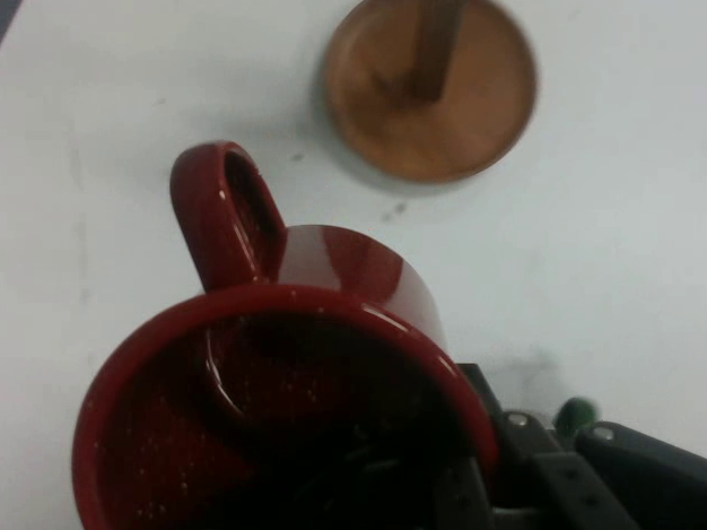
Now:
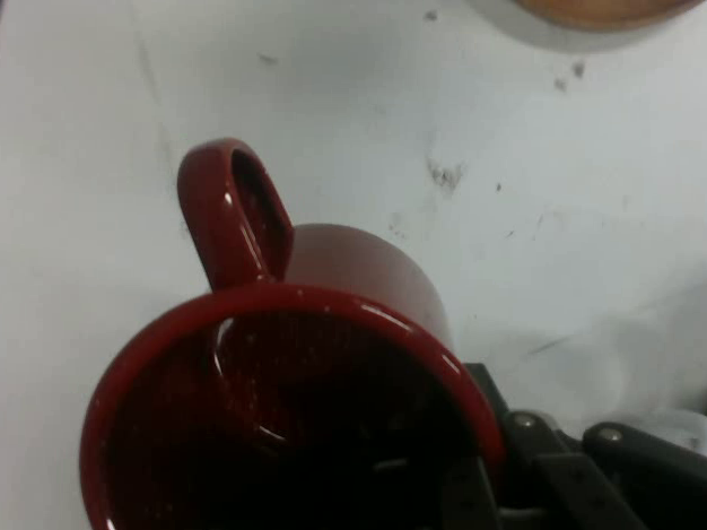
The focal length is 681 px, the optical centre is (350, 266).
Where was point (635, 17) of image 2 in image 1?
[441, 175]
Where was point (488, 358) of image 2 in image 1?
hidden
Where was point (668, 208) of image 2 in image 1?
[459, 315]
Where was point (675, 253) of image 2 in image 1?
[463, 349]
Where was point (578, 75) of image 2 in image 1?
[402, 211]
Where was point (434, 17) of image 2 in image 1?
[302, 157]
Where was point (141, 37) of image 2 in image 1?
[76, 144]
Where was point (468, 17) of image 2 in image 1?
[326, 160]
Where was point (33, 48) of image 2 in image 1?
out of view
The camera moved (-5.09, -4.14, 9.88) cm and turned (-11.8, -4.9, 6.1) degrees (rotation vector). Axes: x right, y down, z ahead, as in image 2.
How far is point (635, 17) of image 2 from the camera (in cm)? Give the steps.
In image 1: (441, 175)
Lens distortion: small
With the camera's turn undone = (441, 175) rotated by (11.8, 4.9, -6.1) degrees = (489, 10)
Parallax in x = 489 − 635 = -146 px
Pixels from centre = 489 − 350 = 139 px
Depth = (focal length × move right − pixels from centre × move ahead) / parallax = (681 × (-5.09) − 139 × 9.88) / (-146) = (-3466.29 − 1373.32) / (-146) = -4839.61 / (-146) = 33.1 cm
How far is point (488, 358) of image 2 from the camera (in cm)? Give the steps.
In image 1: hidden, so can't triangulate
Depth ≈ 36.5 cm
